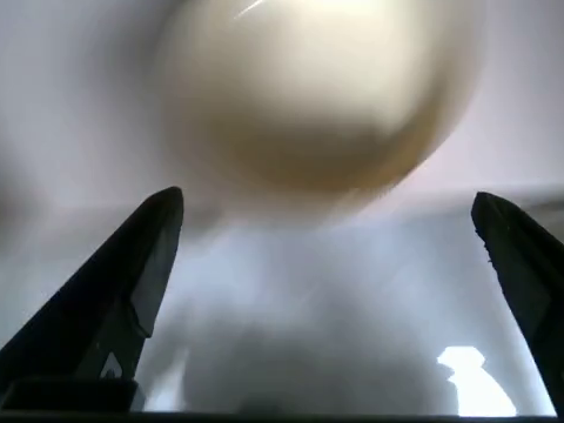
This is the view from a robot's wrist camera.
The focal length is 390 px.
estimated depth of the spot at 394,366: 59.1 centimeters
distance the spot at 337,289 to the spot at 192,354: 27.5 centimeters
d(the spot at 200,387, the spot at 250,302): 17.2 centimeters
